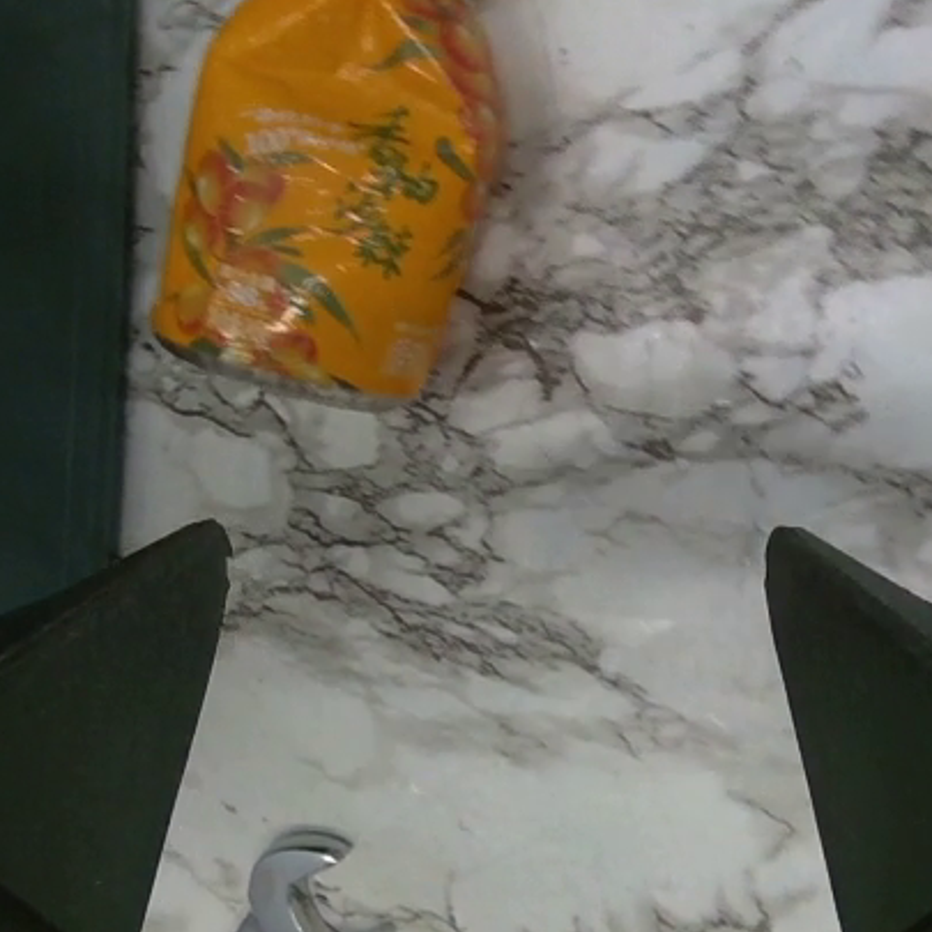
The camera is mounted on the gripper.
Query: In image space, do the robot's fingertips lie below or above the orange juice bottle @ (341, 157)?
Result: below
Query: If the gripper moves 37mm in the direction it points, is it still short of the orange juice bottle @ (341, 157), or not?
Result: yes
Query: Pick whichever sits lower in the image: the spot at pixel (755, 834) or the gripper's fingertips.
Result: the spot at pixel (755, 834)
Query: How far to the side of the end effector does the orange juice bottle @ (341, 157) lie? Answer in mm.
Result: 33mm left
